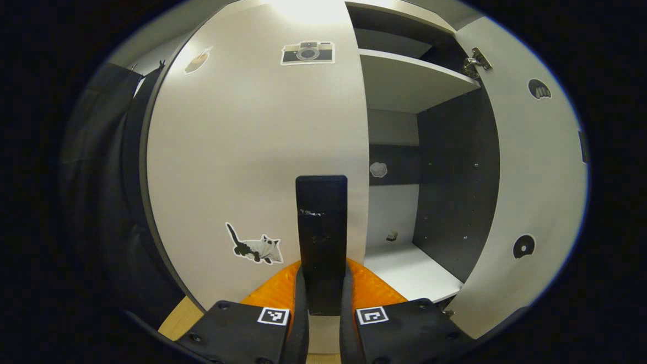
Input: The spot at pixel (x=232, y=202) is how far from the camera (m)? Roughly is fine.
Output: The camera sees the spot at pixel (x=232, y=202) at a depth of 0.13m.
Input: The cat sticker at (x=254, y=247) is how far from the camera (m)? Roughly is fine.
Output: The camera sees the cat sticker at (x=254, y=247) at a depth of 0.14m.
Input: The shoe cabinet at (x=410, y=79) is how far from the camera (m)? Roughly is fine.
Output: The camera sees the shoe cabinet at (x=410, y=79) at a depth of 0.22m.
Input: The spot at pixel (x=233, y=189) is how far from the camera (m)? Roughly is fine.
Output: The camera sees the spot at pixel (x=233, y=189) at a depth of 0.13m.
Input: The spot at pixel (x=378, y=148) is how far from the camera (m)? Roughly is fine.
Output: The camera sees the spot at pixel (x=378, y=148) at a depth of 0.41m.
